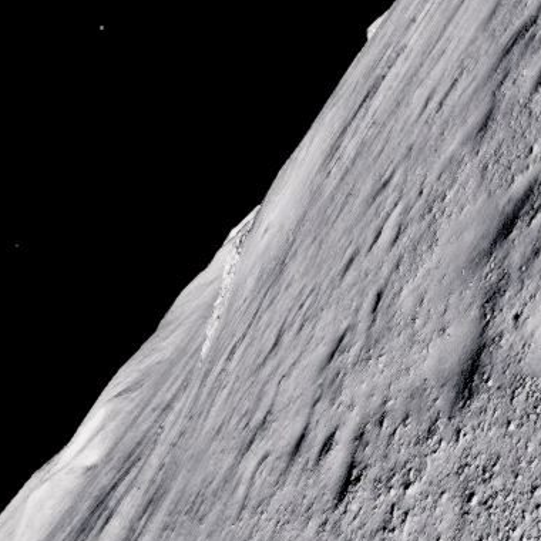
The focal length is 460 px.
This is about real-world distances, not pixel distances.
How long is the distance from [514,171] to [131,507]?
108ft

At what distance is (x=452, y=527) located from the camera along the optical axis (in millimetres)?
3576

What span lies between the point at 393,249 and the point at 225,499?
22.0ft

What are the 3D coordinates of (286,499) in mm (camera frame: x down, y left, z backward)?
(3472, -267, -6982)

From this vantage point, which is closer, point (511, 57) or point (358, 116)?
point (511, 57)

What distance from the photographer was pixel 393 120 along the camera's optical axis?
1290cm

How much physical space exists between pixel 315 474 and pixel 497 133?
17.6 feet

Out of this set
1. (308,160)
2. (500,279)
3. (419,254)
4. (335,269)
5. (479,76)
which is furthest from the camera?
(308,160)

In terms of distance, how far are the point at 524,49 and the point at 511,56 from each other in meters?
0.34

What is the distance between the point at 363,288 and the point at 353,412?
2.64 m

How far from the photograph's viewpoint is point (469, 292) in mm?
4916

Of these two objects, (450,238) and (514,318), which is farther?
(450,238)

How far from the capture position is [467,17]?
1078cm

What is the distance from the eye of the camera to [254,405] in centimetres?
1194

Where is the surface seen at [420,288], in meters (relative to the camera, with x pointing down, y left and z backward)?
(0.24, -2.04, -6.10)

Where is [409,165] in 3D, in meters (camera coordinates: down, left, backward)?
(-2.15, -2.86, -9.24)

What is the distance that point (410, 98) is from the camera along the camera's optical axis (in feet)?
40.1

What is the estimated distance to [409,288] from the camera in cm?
644

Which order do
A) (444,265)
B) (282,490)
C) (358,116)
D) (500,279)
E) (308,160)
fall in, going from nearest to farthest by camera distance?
1. (500,279)
2. (444,265)
3. (282,490)
4. (358,116)
5. (308,160)

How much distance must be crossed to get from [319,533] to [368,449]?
121 cm

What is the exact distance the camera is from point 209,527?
33.8 ft

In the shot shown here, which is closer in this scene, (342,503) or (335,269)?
(342,503)

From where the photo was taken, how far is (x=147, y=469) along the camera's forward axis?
33.2 meters
